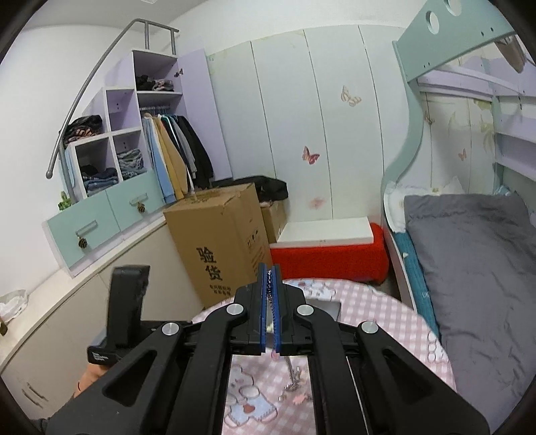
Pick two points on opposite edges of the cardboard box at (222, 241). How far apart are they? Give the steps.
True size ~ 53.7 cm
Endpoints: (180, 259), (264, 224)
Size in pixels = sqrt((264 - 180)**2 + (259 - 224)**2) = 91 px
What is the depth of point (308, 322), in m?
0.07
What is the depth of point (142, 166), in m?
1.08
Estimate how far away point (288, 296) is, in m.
0.09
